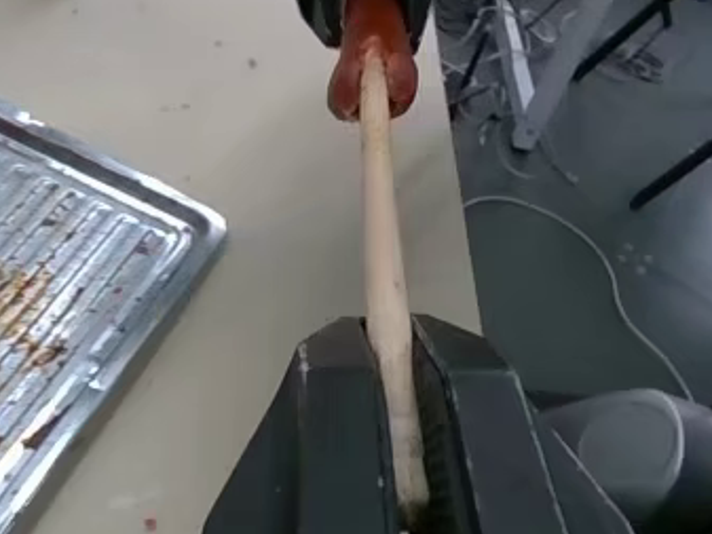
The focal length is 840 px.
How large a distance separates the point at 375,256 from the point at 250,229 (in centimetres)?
25.2

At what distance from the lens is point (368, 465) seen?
67mm

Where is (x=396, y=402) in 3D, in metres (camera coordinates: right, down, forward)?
(0.004, 0.014, 0.084)

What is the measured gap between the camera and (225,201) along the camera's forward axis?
0.364 metres

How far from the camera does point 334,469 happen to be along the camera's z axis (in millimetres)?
67

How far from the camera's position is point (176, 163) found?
1.224 feet

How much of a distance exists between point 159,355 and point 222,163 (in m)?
0.113

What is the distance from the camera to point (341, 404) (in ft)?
0.243

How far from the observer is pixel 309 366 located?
3.10 inches

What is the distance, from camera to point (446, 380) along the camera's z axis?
0.254ft

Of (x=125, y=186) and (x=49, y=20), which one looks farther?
(x=49, y=20)

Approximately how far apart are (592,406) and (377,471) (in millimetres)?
446

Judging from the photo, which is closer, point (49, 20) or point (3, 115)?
point (3, 115)

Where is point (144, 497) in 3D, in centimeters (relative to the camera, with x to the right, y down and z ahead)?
(-6.8, 7.4, 26.2)

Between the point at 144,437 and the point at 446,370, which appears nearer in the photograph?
the point at 446,370

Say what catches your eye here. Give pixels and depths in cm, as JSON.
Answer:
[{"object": "pale wooden skewer", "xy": [379, 250], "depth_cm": 10.9}]

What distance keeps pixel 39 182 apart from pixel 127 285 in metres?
0.067

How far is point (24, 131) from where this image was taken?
0.351 m
